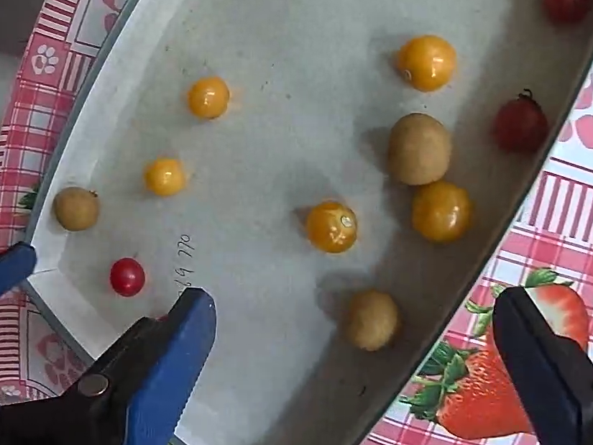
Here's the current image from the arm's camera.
Question: Depth of the brown round fruit @ (417,141) from the viewer? Round it.
Answer: Looks like 17 centimeters.

Question: How far should the jaws open to grab the yellow cherry tomato @ (329,226)? Round it.
Answer: Somewhere near 2 centimeters.

Question: Distance, the red tomato @ (521,125) to the brown round fruit @ (417,141)? Round it.
Answer: 4 centimeters

